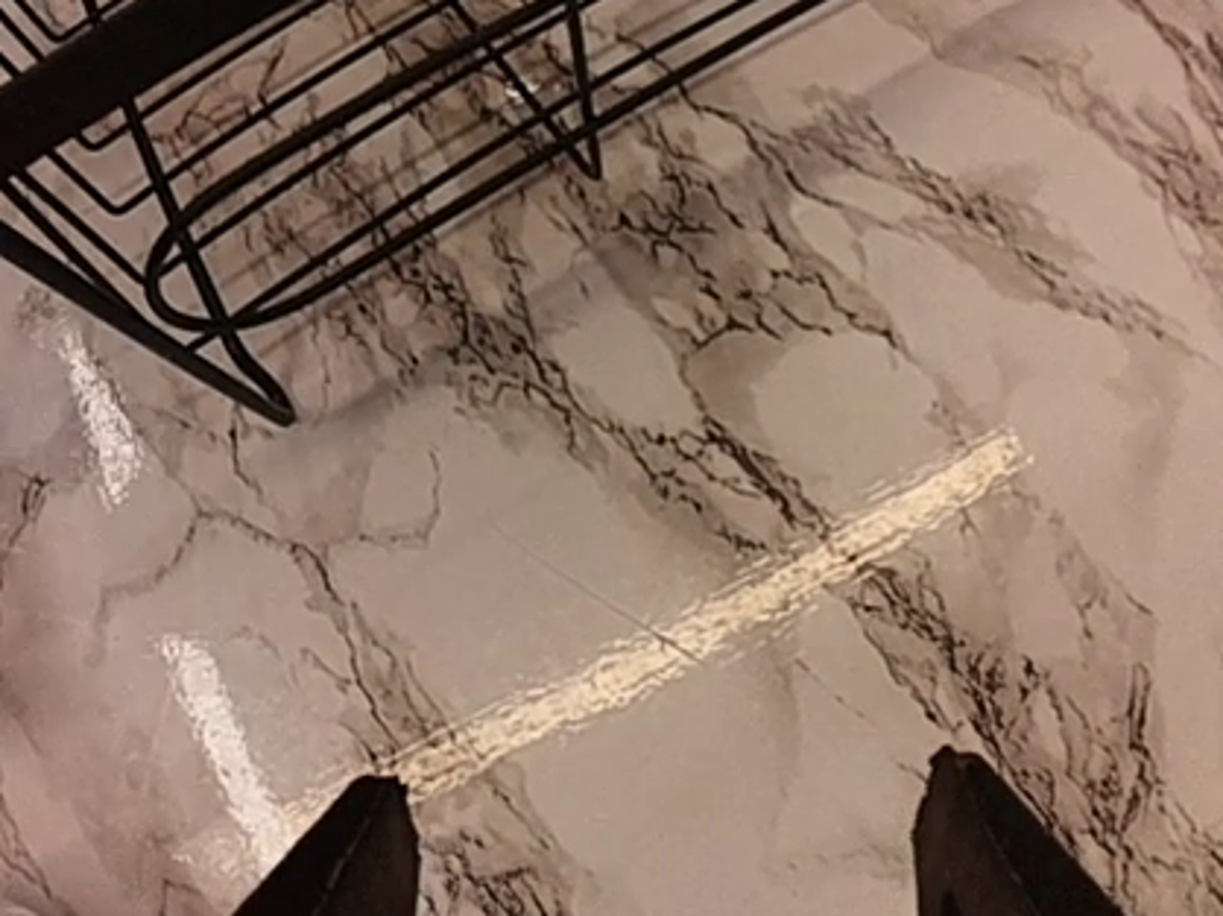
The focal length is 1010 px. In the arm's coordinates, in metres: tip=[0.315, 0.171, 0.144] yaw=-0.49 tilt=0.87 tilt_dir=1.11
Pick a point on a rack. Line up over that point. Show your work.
Rack: at (203, 24)
Going straight down, the gripper lands at: (678, 762)
Offset right in the image ≈ -0.059 m
Offset up in the image ≈ 0.092 m
Image right, in the arm's axes = (cos(yaw), sin(yaw)) = (cos(-0.49), sin(-0.49)) = (0.882, -0.471)
Image up, in the arm's axes = (-sin(yaw), cos(yaw)) = (0.471, 0.882)
Move = offset right × image right + offset up × image up = -0.059 × (0.882, -0.471) + 0.092 × (0.471, 0.882) = (-0.009, 0.109) m
Target = tip + move = (0.315, 0.171) + (-0.009, 0.109) = (0.306, 0.280) m
Distance to move = √((-0.009)² + 0.109²) = 0.109 m
Already lined up (within 0.02 m)? 0.109 ≥ 0.02, so no
